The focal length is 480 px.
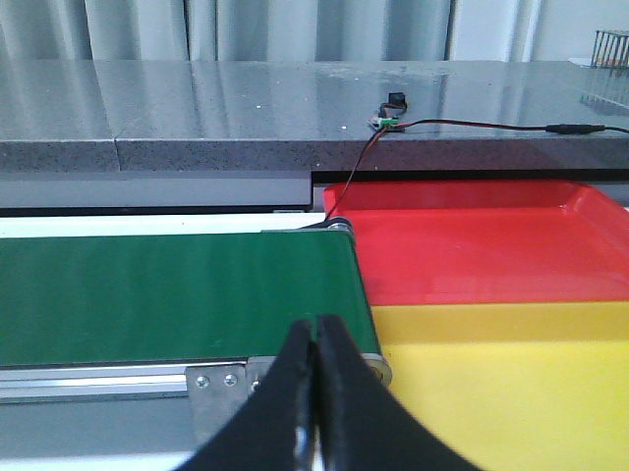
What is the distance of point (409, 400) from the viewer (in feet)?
1.085

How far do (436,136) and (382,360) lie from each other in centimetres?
35.4

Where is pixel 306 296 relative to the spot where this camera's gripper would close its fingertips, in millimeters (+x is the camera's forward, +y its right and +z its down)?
(206, -6, 16)

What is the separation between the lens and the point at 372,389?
8.2cm

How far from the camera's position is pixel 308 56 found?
1135mm

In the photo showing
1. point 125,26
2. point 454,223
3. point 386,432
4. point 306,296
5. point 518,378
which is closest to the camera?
point 386,432

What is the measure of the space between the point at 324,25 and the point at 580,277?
2.823 feet

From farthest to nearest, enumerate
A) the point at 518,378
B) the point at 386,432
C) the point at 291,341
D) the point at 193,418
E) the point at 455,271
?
the point at 455,271
the point at 518,378
the point at 193,418
the point at 291,341
the point at 386,432

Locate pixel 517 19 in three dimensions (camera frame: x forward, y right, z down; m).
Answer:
(1.094, 0.462, -0.460)

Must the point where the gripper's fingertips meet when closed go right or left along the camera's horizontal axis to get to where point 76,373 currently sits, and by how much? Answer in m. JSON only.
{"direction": "left", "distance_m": 0.131}

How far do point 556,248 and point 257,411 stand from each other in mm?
523

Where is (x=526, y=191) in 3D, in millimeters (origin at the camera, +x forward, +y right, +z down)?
(593, 262, -40)

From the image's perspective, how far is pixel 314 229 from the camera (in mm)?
405

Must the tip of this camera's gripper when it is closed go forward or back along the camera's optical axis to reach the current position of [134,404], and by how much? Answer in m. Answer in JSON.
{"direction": "forward", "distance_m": 0.161}

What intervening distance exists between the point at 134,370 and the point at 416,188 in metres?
0.410

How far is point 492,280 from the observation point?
0.468 meters

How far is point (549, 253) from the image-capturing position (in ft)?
1.686

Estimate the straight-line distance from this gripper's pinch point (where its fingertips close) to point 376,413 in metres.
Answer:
0.043

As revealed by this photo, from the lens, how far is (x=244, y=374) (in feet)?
0.885

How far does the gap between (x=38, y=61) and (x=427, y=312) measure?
1048 millimetres

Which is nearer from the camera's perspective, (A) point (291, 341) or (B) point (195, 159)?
(A) point (291, 341)

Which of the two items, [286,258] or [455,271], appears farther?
[455,271]

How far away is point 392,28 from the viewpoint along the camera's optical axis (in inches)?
44.86

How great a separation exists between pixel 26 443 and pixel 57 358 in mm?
64

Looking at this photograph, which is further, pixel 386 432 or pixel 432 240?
pixel 432 240

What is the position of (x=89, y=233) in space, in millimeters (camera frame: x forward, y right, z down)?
(555, -252, 10)

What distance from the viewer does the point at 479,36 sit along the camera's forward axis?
1119 millimetres
